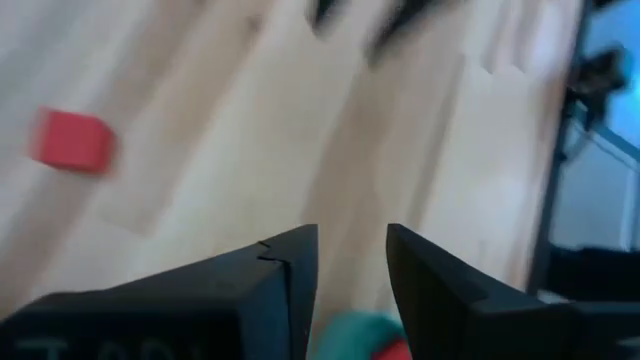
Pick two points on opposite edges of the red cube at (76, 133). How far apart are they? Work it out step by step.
Actual span ≈ 3.4 cm
Edge pixels: (70, 170), (80, 114)
Apparent span = √((80 − 70)² + (170 − 114)²) = 57 px
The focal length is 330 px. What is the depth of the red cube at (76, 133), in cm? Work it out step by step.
Depth = focal length × actual span ÷ apparent span = 330 × 3.4 ÷ 57 = 19.7 cm
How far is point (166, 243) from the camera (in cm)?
22.1
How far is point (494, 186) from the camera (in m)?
0.33
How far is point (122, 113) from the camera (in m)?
0.22
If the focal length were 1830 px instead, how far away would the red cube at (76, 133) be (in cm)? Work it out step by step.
Depth = focal length × actual span ÷ apparent span = 1830 × 3.4 ÷ 57 = 109.2 cm
